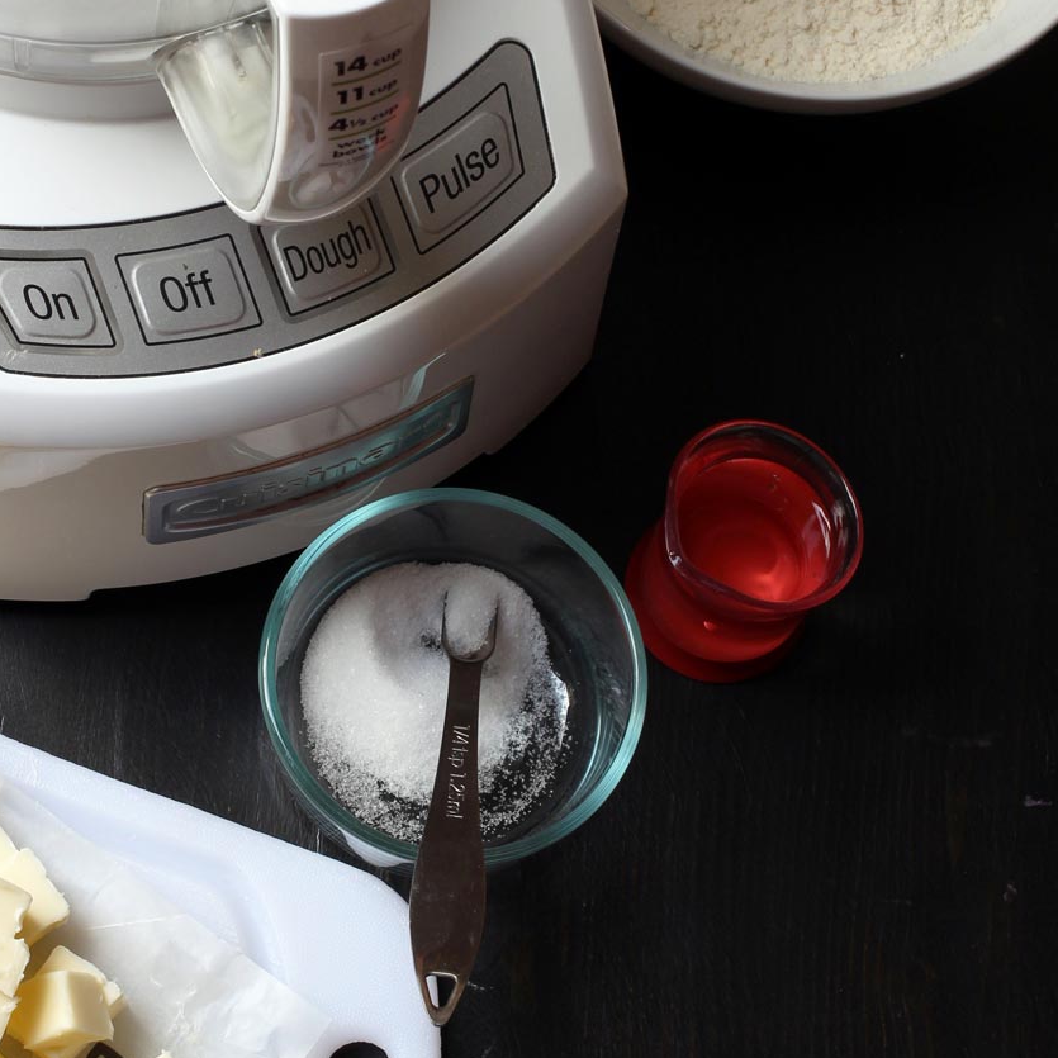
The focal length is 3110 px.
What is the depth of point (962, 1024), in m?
0.726
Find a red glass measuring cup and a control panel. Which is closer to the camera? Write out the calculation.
Red glass measuring cup: pixel (743, 550), depth ≈ 74.1 cm
Control panel: pixel (259, 267), depth ≈ 64.1 cm
Compare the depths: 64.1 < 74.1
Answer: control panel
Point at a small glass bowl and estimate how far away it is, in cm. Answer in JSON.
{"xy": [560, 603], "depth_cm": 73.7}
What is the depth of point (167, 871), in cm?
72.2
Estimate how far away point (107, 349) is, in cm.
63.7
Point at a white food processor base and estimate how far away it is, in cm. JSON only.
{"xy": [124, 261], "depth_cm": 63.7}
